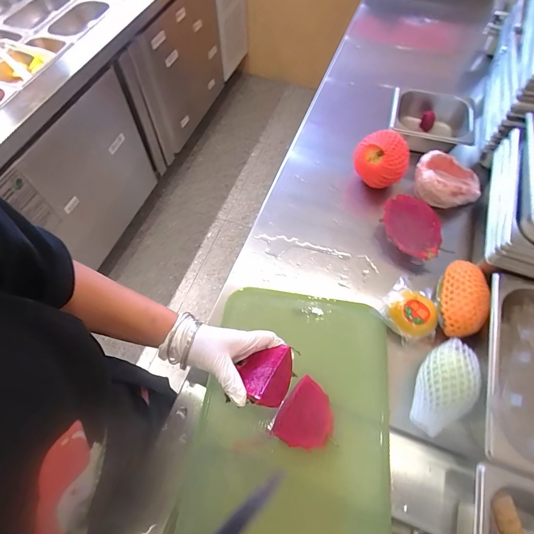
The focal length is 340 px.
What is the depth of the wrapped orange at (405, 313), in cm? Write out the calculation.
Edge pixels: (404, 276), (404, 342)
Real size ≈ 10.5 cm
Size in pixels = 342 - 276 = 66 px
Distance = focal length * real size / size in pixels = 340 * 10.5 / 66 = 54.1 cm
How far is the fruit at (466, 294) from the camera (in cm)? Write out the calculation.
Edge pixels: (462, 260), (462, 338)
Real size ≈ 12.2 cm
Size in pixels = 338 - 260 = 78 px
Distance = focal length * real size / size in pixels = 340 * 12.2 / 78 = 53.2 cm
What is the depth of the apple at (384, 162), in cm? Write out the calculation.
Edge pixels: (380, 130), (380, 189)
Real size ≈ 11.7 cm
Size in pixels = 189 - 130 = 59 px
Distance = focal length * real size / size in pixels = 340 * 11.7 / 59 = 67.4 cm
